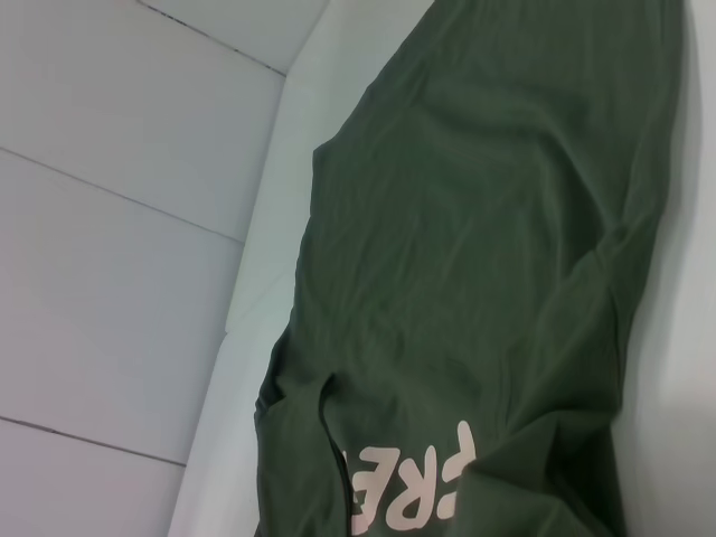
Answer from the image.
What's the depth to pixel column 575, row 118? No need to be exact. roughly 38 centimeters
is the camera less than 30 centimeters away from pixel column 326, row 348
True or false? false
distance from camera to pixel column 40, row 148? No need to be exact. roughly 107 centimeters
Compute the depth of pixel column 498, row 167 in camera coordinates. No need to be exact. roughly 44 centimeters
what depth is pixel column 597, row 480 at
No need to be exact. roughly 27 centimeters
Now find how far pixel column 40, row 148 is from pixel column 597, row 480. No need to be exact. roughly 104 centimeters
